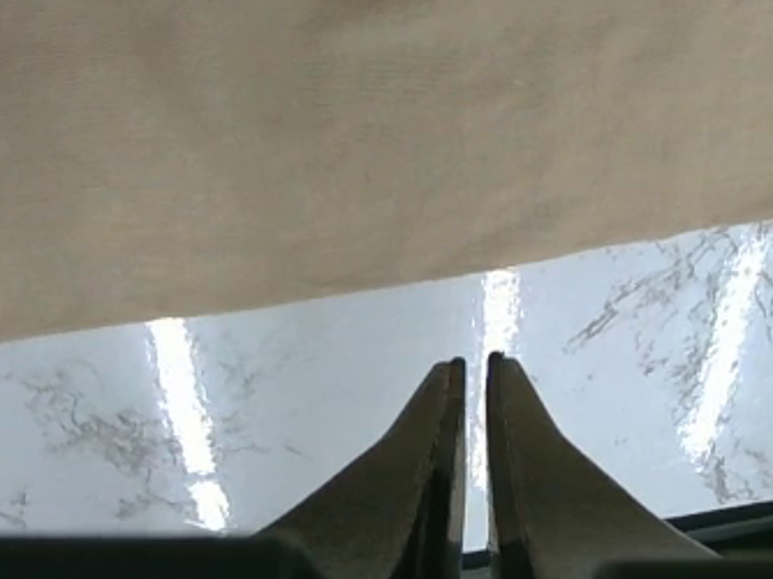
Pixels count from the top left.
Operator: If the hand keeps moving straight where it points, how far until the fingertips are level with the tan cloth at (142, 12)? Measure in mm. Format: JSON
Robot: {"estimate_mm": 66}
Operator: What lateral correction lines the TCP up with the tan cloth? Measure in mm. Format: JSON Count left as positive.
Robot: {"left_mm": 63}
